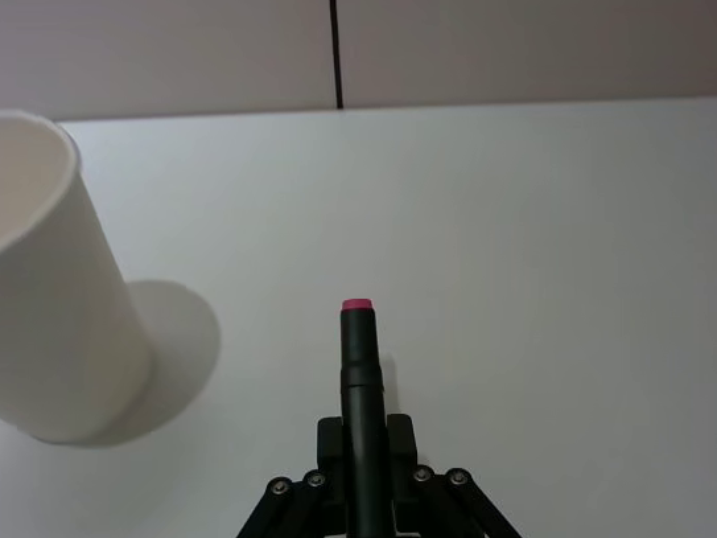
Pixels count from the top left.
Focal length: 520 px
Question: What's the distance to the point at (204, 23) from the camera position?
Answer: 14.6 inches

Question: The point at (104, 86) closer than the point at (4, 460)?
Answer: no

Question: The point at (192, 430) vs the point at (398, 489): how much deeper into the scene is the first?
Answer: 4.1 inches

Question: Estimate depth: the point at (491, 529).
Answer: 5.0 inches

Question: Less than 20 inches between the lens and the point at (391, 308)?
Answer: yes

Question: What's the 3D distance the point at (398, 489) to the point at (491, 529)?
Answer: 1.1 inches

